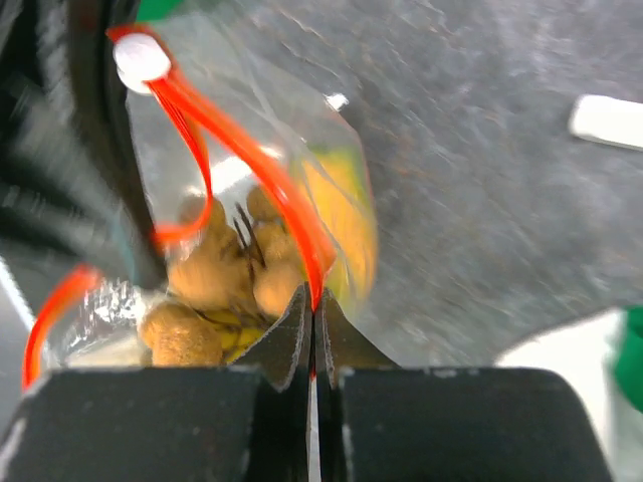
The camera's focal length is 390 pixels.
Which is farther from the spot the photo was taken from, the surface at [543, 291] or the surface at [303, 309]? Answer: The surface at [543, 291] lies farther out.
How far off is the surface at [478, 190] from the surface at [591, 407] (cm)? Answer: The distance is about 19.7 centimeters.
Does the surface at [591, 407] or the surface at [51, 73] sit farther from the camera? Answer: The surface at [591, 407] sits farther back.
Can you tell me whether the surface at [55, 131] or the surface at [478, 190] is closer to the camera? Answer: the surface at [55, 131]
Estimate the camera's range to the surface at [189, 48]. [cm] Answer: I'd say 36.0 centimeters.
what's the real distance the surface at [303, 309] to the surface at [55, 131]
[cm] Answer: 9.9 centimeters
